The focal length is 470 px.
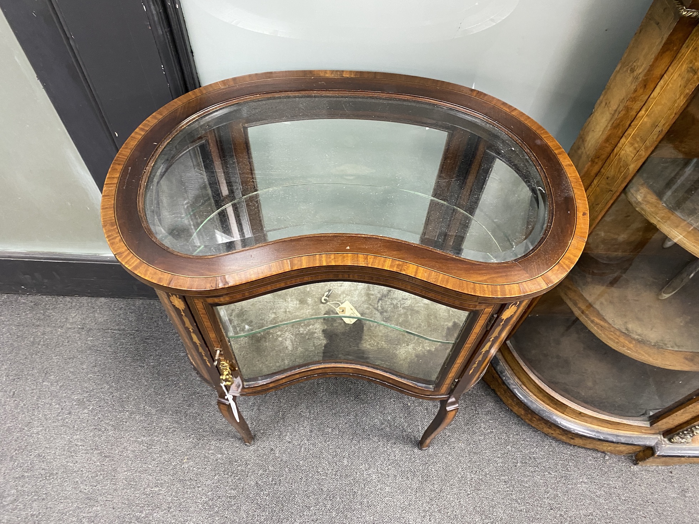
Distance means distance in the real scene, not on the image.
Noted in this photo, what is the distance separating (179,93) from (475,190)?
0.50 meters

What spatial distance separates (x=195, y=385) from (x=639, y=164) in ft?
3.00

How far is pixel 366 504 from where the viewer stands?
891 mm

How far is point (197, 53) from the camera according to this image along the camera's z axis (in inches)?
30.2

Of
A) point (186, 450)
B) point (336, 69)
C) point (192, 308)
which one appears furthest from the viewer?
point (186, 450)

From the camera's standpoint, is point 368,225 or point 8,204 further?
point 8,204

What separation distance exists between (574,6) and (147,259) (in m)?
0.69

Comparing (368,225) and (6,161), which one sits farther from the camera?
(6,161)

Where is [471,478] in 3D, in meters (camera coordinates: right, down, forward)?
(0.24, 0.43, 0.93)

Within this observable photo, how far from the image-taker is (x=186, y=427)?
966mm

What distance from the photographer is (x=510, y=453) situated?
967 mm

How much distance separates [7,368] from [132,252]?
2.47 feet

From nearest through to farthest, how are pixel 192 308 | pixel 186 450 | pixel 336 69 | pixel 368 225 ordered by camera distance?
pixel 192 308 < pixel 368 225 < pixel 336 69 < pixel 186 450

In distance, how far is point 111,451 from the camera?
0.93 metres

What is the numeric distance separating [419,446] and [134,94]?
84 centimetres

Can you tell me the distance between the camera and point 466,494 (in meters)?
0.91

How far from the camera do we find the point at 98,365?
3.42 ft

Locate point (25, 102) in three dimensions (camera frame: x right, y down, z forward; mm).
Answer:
(-566, -278, 823)

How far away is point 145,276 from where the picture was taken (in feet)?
1.66

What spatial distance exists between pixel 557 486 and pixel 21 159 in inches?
48.4

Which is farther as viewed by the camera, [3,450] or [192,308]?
[3,450]

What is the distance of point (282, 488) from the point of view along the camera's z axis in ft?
2.96

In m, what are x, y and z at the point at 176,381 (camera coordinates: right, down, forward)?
(-0.38, 0.26, 1.03)
